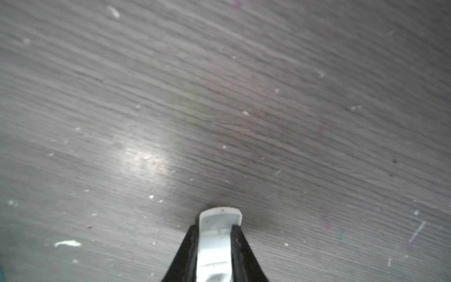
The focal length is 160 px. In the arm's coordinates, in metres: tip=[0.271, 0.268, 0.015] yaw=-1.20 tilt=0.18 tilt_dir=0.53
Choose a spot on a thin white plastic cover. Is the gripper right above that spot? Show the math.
Thin white plastic cover: pixel (218, 219)
Spot straight below the gripper: (213, 228)
Gap right in the picture ≈ 0.003 m
Gap up in the picture ≈ 0.005 m
Picture right, in the arm's axes = (cos(yaw), sin(yaw)) = (cos(-1.20), sin(-1.20)) = (0.362, -0.932)
Picture up, in the arm's axes = (-sin(yaw), cos(yaw)) = (0.932, 0.362)
Move = gap right * picture right + gap up * picture up = 0.003 * (0.362, -0.932) + 0.005 * (0.932, 0.362) = (0.006, -0.001) m
Goal = tip + move = (0.271, 0.268) + (0.006, -0.001) = (0.277, 0.267) m
Distance to move = sqrt(0.006^2 + (-0.001)^2) = 0.006 m
Lined up (within 0.02 m)? 0.006 < 0.02, so yes
